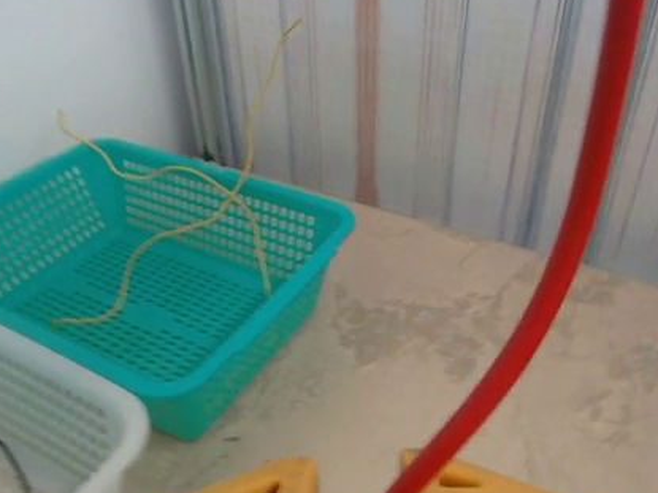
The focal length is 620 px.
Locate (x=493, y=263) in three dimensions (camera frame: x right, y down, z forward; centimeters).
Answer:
(18.2, 1.9, 67.6)

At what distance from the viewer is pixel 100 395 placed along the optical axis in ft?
1.329

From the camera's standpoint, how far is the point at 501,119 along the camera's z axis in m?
0.703

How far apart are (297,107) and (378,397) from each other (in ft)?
1.490

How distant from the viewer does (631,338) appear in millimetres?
574

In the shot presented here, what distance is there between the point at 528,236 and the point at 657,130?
197mm

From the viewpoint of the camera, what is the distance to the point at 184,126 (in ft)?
3.140

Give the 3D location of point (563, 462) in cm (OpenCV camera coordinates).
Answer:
(18.2, 16.7, 46.9)

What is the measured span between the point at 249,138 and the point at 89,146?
10.59 inches

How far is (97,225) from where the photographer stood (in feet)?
2.365

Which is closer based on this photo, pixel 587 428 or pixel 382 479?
pixel 382 479

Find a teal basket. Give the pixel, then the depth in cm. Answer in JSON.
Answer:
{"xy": [165, 289], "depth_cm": 65.0}

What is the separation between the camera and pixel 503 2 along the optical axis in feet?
2.093

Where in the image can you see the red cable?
(577, 229)

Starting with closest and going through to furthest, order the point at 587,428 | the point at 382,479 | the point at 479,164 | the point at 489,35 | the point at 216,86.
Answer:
the point at 382,479
the point at 587,428
the point at 489,35
the point at 479,164
the point at 216,86

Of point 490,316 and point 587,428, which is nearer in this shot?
point 587,428

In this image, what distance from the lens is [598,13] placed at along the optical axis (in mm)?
596

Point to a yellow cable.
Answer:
[167, 233]

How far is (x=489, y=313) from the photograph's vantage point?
0.610 meters

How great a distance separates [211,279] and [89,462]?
255mm
